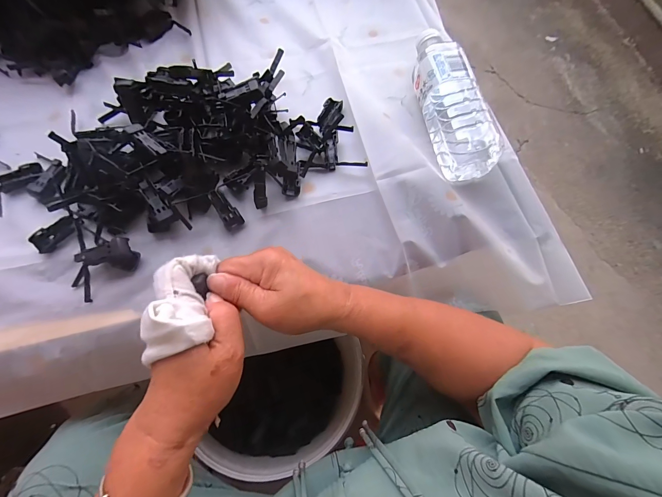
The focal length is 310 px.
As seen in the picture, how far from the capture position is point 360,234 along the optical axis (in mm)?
352

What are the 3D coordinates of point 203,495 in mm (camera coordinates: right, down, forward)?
(-141, 274, 346)

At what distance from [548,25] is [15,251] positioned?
6.026 ft

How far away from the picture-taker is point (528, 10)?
133.1cm

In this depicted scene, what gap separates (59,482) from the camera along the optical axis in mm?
289

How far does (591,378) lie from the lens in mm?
230

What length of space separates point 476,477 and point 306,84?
1.491 ft

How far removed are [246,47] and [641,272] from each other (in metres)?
1.20

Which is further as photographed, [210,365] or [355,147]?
[355,147]

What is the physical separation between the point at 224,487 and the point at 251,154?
39.7cm

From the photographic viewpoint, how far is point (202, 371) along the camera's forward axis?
0.21 m

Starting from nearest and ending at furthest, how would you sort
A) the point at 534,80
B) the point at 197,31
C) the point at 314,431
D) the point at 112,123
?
1. the point at 112,123
2. the point at 197,31
3. the point at 314,431
4. the point at 534,80

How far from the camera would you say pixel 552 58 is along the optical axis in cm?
125.3

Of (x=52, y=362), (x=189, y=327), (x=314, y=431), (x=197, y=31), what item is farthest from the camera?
(x=314, y=431)

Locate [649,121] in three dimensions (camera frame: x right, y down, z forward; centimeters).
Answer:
(118.9, -47.5, 116.4)

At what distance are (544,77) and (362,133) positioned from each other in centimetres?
126.3

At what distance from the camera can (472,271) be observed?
345 millimetres

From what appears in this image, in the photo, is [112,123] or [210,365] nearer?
[210,365]

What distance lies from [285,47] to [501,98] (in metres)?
1.03

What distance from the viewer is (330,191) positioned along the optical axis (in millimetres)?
370

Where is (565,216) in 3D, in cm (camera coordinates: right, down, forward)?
(76.0, -10.4, 100.9)

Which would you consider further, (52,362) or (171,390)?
(52,362)

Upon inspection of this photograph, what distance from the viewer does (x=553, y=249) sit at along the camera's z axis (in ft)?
1.13
